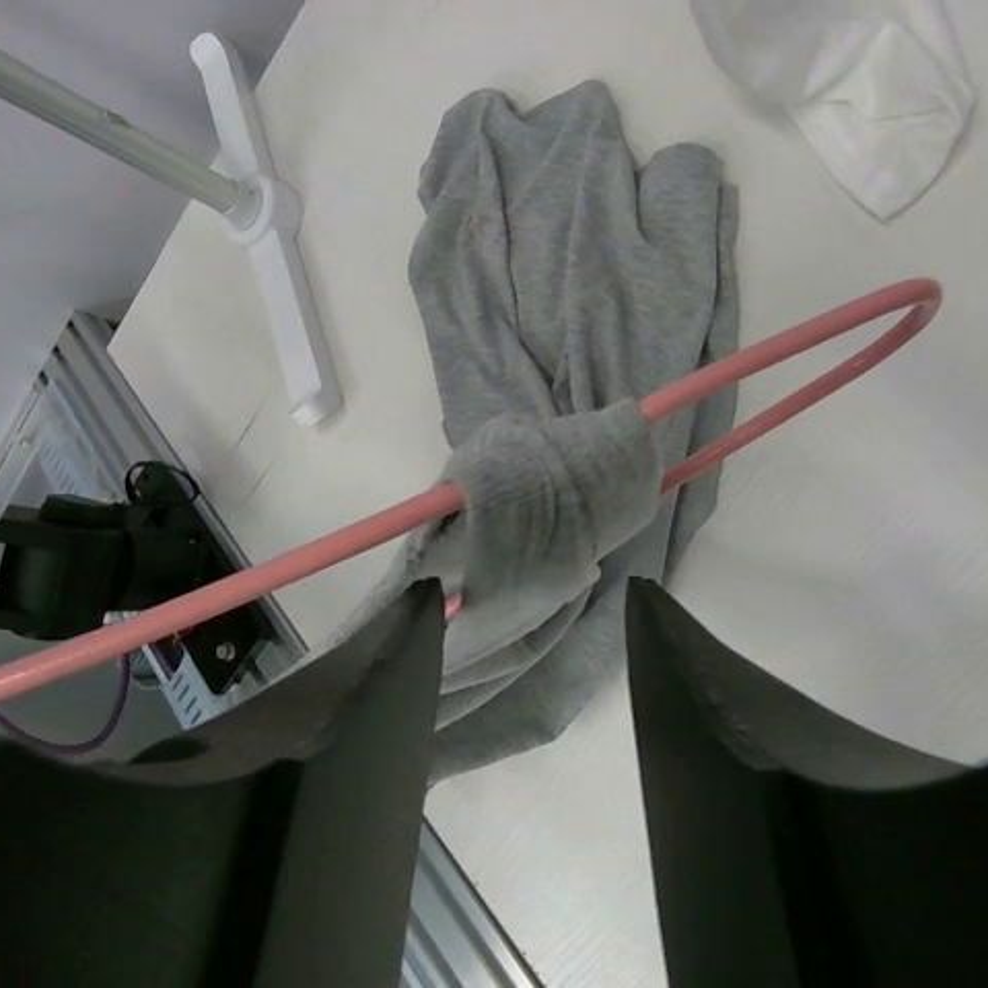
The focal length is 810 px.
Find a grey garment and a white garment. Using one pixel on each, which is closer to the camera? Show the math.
Grey garment: at (573, 283), depth ≈ 45.9 cm
White garment: at (871, 81), depth ≈ 39.9 cm
Depths: 39.9 < 45.9
Answer: white garment
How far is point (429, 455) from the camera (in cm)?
51.3
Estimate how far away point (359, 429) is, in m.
0.547
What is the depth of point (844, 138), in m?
0.402
